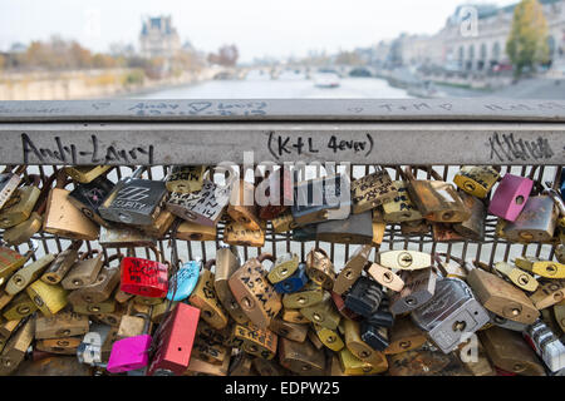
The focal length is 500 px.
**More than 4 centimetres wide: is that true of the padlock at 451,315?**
Yes.

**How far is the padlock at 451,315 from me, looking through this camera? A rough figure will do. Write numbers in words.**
Forty-one centimetres.

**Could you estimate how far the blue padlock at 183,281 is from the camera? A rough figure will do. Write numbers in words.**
Forty-five centimetres.

